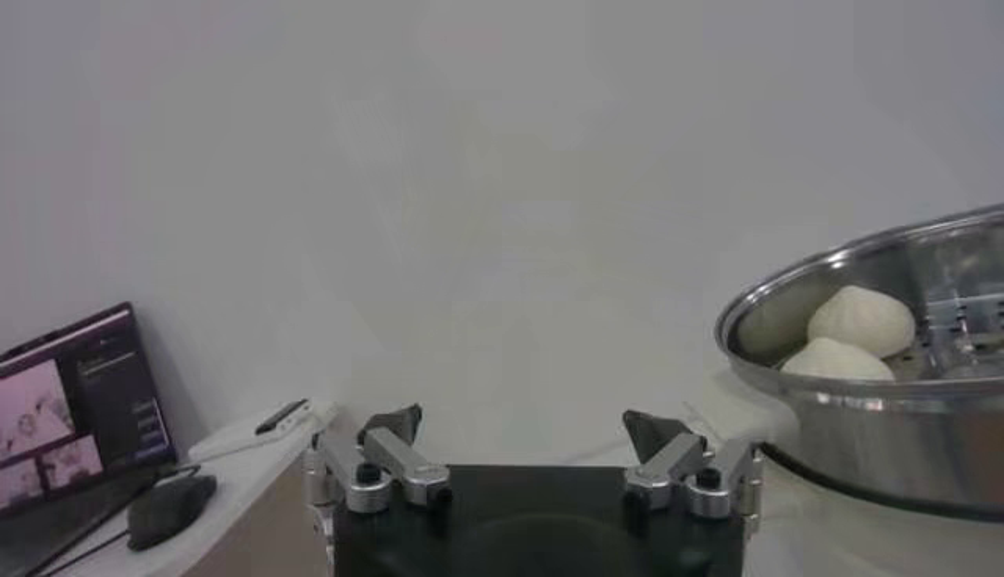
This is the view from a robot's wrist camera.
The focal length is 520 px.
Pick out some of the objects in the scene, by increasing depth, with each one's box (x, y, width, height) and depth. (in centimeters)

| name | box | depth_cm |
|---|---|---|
| metal steamer pot | [715, 205, 289, 316] | 24.6 |
| white steamed bun | [781, 337, 113, 44] | 35.6 |
| white steamed bun | [808, 285, 107, 72] | 41.3 |
| black computer mouse | [129, 475, 87, 75] | 50.0 |
| black laptop | [0, 303, 176, 274] | 78.2 |

